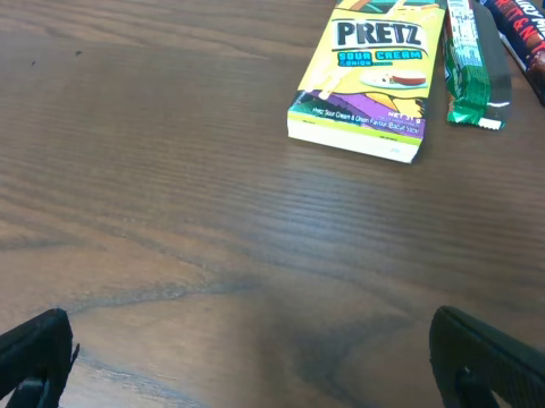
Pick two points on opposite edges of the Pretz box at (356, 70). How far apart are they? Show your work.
True size ≈ 7.6 cm
Edges: (310, 63), (431, 83)
Size in pixels = √((431 - 310)² + (83 - 63)²) = 123 px
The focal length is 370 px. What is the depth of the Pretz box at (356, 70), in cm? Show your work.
Distance from the camera = focal length × true size / size in pixels = 370 × 7.6 / 123 = 22.9 cm
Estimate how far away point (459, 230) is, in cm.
20.2
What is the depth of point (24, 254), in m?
0.21
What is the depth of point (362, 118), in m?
0.22
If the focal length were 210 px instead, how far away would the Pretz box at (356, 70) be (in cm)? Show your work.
Distance from the camera = focal length × true size / size in pixels = 210 × 7.6 / 123 = 13.0 cm
